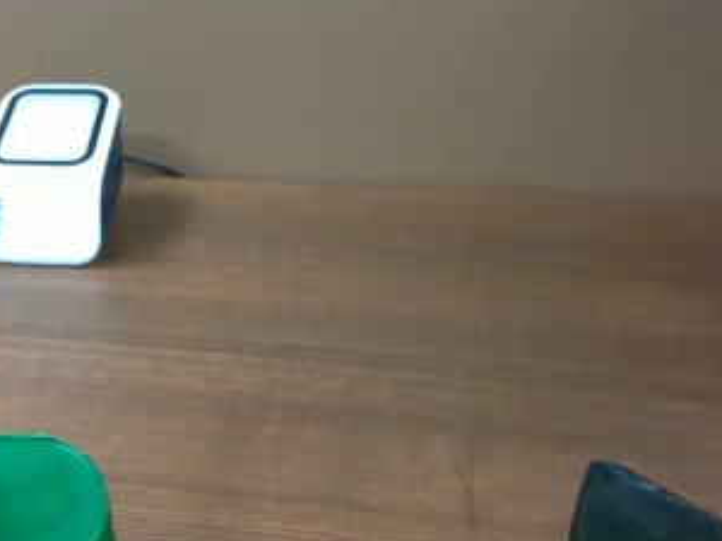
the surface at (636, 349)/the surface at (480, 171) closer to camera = surface at (636, 349)
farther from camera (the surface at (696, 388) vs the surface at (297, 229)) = surface at (297, 229)
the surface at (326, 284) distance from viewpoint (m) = 0.499
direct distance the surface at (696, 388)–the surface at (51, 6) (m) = 0.488
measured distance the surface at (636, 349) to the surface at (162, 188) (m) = 0.350
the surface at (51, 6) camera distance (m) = 0.550
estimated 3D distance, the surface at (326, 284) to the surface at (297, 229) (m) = 0.076
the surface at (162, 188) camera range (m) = 0.605
